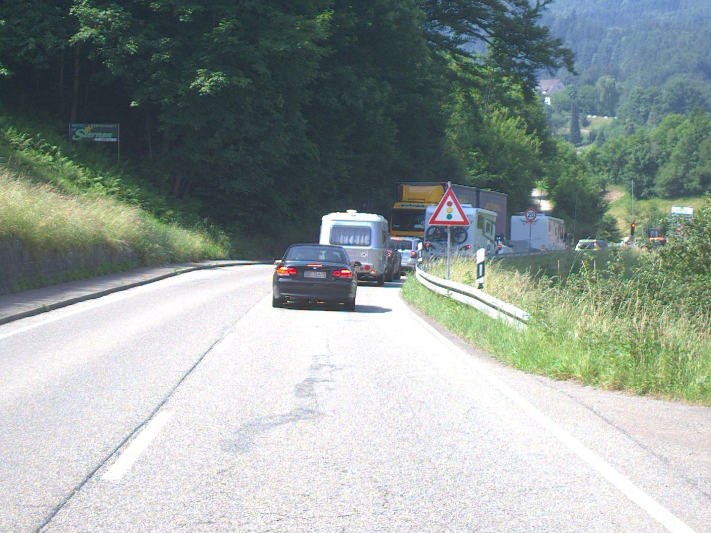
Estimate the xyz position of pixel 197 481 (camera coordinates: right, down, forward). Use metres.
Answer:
(-0.97, 1.31, 10.65)

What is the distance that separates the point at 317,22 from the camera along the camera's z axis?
70001 mm

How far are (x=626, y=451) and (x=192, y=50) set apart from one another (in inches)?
2318

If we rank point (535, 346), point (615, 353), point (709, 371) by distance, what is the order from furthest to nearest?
point (535, 346) > point (615, 353) > point (709, 371)

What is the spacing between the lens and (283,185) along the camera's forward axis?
74.2 m

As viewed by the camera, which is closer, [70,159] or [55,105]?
[70,159]

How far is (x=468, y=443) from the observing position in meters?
12.9

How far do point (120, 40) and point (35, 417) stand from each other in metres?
55.6

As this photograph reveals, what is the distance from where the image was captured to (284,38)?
70240 mm

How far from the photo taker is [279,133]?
73.5 meters

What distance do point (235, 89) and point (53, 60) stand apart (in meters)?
7.48

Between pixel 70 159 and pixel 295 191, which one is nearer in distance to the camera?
pixel 70 159

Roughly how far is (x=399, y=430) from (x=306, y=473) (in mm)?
2798

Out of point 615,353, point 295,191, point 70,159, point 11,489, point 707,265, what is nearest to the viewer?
point 11,489

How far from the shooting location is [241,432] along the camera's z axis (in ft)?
43.6

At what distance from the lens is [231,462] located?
11521mm

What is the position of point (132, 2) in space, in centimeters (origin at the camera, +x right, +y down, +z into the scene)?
(-892, -1050, 6948)

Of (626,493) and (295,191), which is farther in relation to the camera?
(295,191)

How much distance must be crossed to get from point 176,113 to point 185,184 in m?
4.79

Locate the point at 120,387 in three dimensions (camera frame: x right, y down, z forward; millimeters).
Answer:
(-2296, 1175, 16906)

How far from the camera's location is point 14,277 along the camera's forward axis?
35.9 metres

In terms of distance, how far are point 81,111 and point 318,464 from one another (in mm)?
65566

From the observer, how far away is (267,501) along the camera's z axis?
9932 mm
